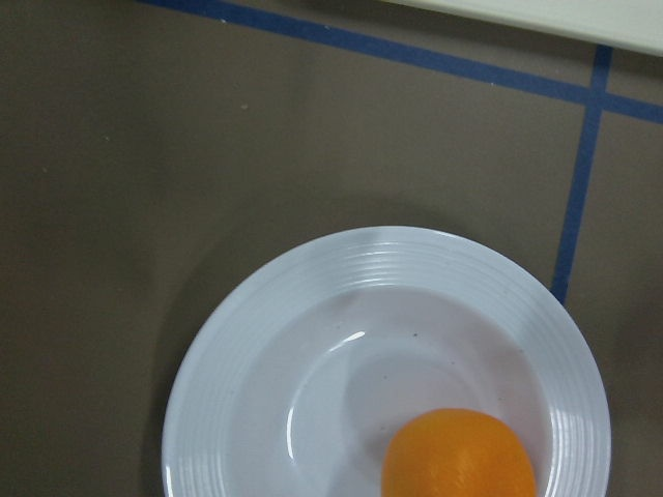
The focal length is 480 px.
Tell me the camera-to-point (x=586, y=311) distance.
28.6 centimetres
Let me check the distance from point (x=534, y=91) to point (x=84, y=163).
25.9 centimetres
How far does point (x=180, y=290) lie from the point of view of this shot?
27.1 centimetres
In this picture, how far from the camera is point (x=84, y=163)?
26.6 centimetres
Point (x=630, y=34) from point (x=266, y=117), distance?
21.8 centimetres
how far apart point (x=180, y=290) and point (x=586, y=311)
23.8 centimetres
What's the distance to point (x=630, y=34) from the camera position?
28.0 centimetres
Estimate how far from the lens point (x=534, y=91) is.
28.1 centimetres
